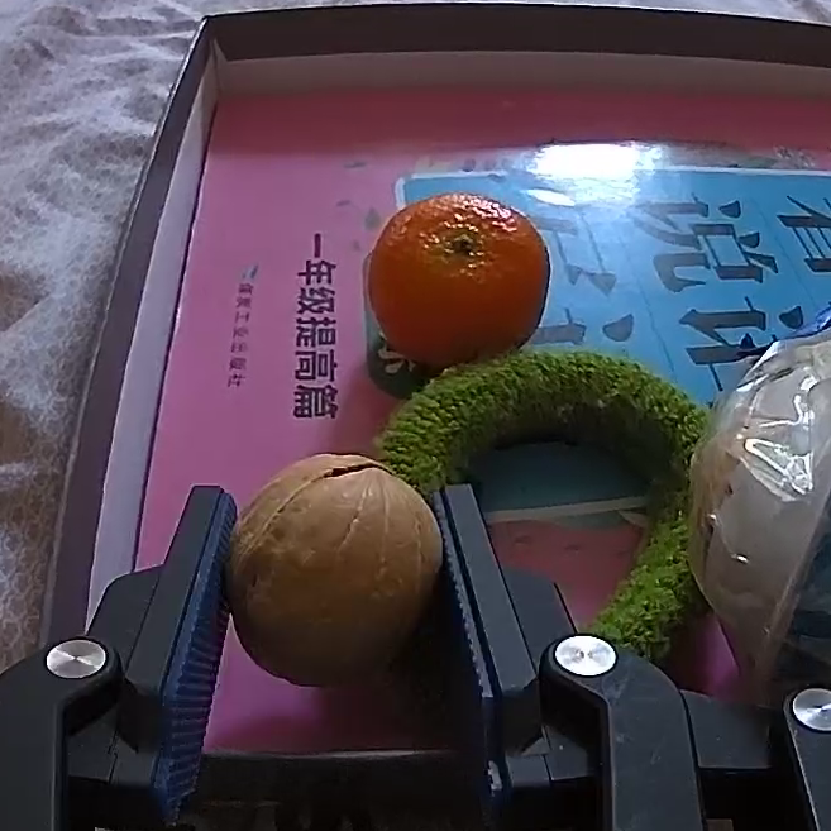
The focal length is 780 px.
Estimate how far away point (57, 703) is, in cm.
6.8
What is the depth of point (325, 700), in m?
0.121
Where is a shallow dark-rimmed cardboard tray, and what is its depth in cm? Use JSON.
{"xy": [151, 252], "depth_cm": 17.9}
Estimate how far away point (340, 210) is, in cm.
21.6
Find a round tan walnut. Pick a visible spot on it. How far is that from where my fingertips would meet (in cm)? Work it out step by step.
Where the fingertips would meet: pixel (338, 513), depth ≈ 13.1 cm
Round tan walnut: pixel (334, 568), depth ≈ 9.5 cm
Ahead = object depth - fingertip depth = 9.5 - 13.1 = -3.6 cm
Right of the fingertips ≈ 0.0 cm
Down from the fingertips ≈ -0.2 cm
Total distance = √(ahead² + right² + down²) = √((-3.6)² + 0.0² + (-0.2)²) = 3.6 cm
